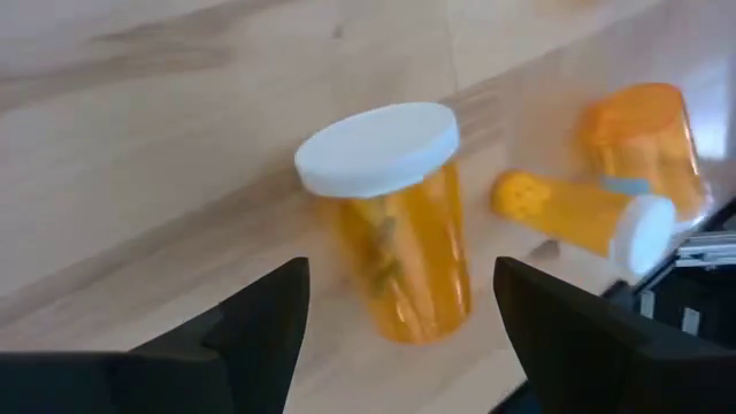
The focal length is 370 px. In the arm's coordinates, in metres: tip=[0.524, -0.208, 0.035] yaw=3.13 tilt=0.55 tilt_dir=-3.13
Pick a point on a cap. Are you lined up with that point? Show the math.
Cap: pixel (376, 151)
Spot straight below the gripper: (405, 275)
Offset right in the image ≈ -0.008 m
Offset up in the image ≈ 0.038 m
Image right, in the arm's axes = (cos(yaw), sin(yaw)) = (cos(3.13), sin(3.13)) = (-1.000, 0.012)
Image up, in the arm's axes = (-sin(yaw), cos(yaw)) = (-0.012, -1.000)
Move = offset right · image right + offset up · image up = -0.008 · (-1.000, 0.012) + 0.038 · (-0.012, -1.000) = (0.008, -0.038) m
Goal = tip + move = (0.524, -0.208) + (0.008, -0.038) = (0.532, -0.246) m
Distance to move = √(0.008² + (-0.038)²) = 0.039 m
Lined up (within 0.02 m)? 0.039 ≥ 0.02, so no
